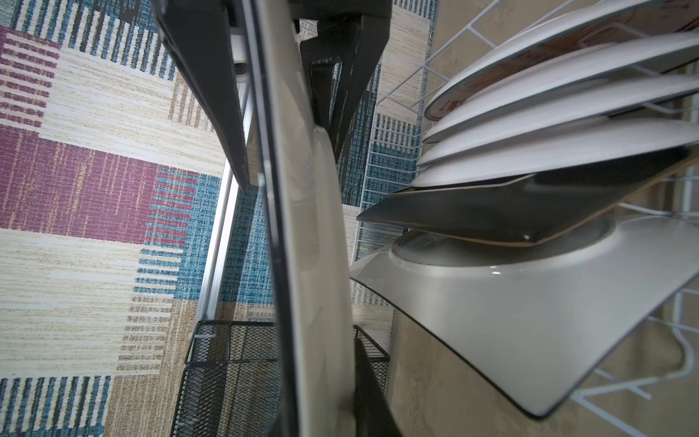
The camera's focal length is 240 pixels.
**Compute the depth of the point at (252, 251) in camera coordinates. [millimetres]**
481mm.

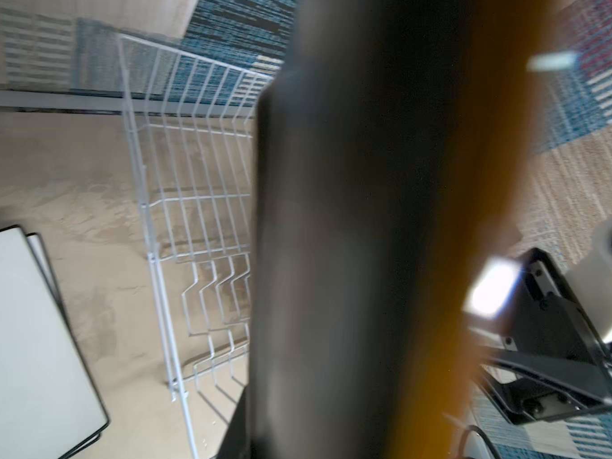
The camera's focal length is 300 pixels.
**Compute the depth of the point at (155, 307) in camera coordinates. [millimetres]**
385mm.

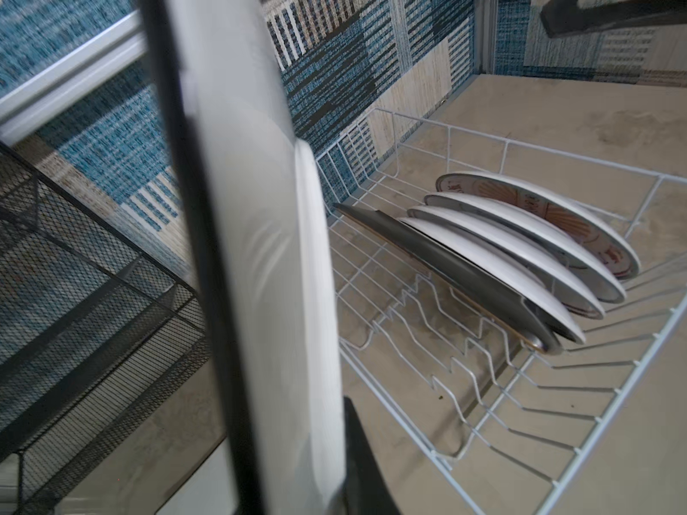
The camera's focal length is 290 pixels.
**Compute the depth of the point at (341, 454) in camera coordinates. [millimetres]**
63mm.

